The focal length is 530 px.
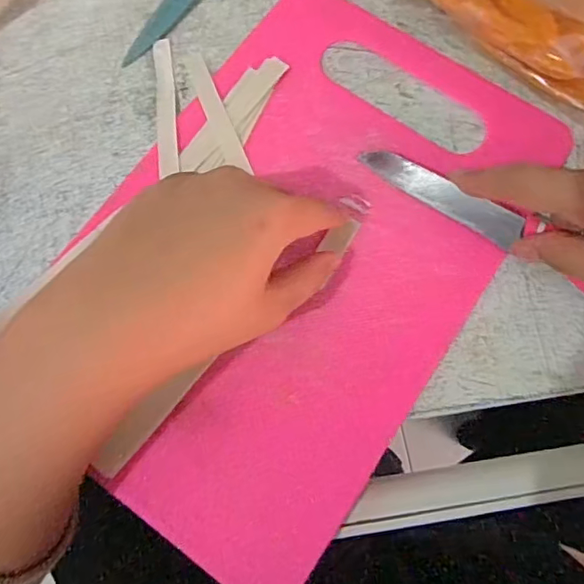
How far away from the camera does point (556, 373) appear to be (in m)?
0.271

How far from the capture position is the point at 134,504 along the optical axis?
0.845 ft

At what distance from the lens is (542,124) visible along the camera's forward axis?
0.290 m

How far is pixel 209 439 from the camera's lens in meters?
0.268

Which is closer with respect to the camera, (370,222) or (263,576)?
(263,576)

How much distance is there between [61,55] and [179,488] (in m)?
0.252

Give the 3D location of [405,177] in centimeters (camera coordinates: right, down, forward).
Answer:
(6.3, -6.3, 28.8)

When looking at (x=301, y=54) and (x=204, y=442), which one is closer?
(x=204, y=442)

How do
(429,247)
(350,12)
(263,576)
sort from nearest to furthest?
1. (263,576)
2. (429,247)
3. (350,12)

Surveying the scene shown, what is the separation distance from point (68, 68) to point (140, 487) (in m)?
0.236

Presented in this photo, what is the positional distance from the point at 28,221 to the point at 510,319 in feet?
0.860

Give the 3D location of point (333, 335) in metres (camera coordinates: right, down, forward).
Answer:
(0.021, 0.021, 0.274)

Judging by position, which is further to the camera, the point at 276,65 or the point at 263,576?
the point at 276,65

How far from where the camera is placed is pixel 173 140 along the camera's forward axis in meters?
0.293

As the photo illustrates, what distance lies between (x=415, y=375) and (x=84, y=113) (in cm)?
23.5

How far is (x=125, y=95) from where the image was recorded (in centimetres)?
30.5

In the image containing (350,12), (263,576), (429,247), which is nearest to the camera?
(263,576)

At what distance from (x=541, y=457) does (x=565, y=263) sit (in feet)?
0.362

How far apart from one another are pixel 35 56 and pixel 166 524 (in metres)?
0.270

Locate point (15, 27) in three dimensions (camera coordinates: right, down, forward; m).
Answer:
(-0.168, -0.161, 0.315)

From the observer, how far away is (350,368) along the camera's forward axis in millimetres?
271

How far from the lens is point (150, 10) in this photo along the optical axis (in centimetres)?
31.4

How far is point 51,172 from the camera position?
29.8 cm
